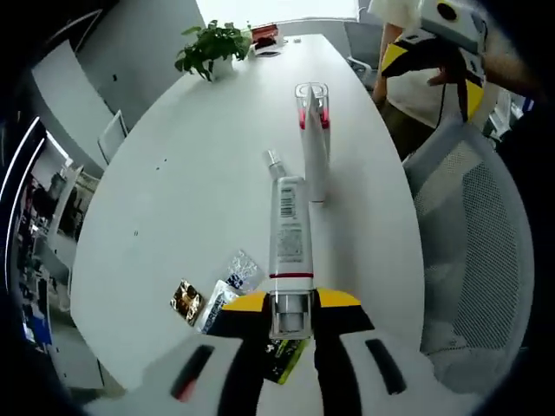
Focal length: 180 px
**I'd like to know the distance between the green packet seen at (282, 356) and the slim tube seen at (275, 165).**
I get 33.0cm.

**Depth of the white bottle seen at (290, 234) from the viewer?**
About 12.2cm from the camera.

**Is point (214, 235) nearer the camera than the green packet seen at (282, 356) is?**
Nope.

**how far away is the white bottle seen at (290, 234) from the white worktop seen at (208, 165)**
It comes to 34.6cm.

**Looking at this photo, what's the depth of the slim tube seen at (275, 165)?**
It's about 34.7cm away.

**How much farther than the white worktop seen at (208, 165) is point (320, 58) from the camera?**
By about 25.0cm.

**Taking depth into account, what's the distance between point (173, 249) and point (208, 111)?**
Straight line: 48.0cm.

